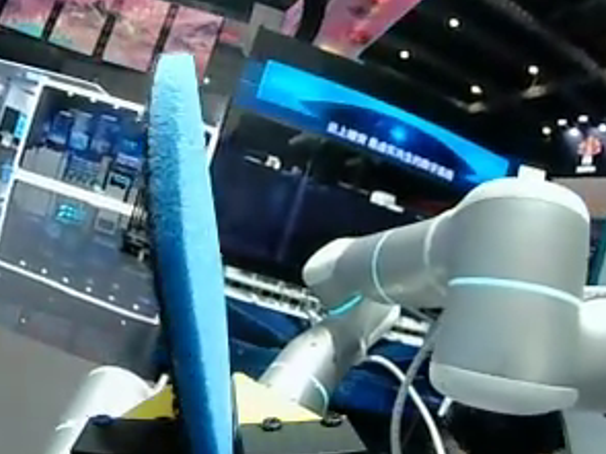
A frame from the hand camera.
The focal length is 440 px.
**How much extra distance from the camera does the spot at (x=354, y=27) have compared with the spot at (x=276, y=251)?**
The additional distance from the camera to the spot at (x=354, y=27), beyond the spot at (x=276, y=251), is 3.00 m.

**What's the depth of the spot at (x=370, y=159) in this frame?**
From the lens, the spot at (x=370, y=159) is about 2.41 m away.

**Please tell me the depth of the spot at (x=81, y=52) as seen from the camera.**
The distance from the camera to the spot at (x=81, y=52) comes out to 5.76 m.

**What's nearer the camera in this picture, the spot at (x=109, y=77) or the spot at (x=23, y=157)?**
Of the spot at (x=23, y=157) and the spot at (x=109, y=77), the one nearer the lens is the spot at (x=23, y=157).

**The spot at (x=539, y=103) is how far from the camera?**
The range from the camera to the spot at (x=539, y=103) is 6.82 m.

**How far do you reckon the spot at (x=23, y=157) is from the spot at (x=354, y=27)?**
The spot at (x=23, y=157) and the spot at (x=354, y=27) are 4.89 m apart.

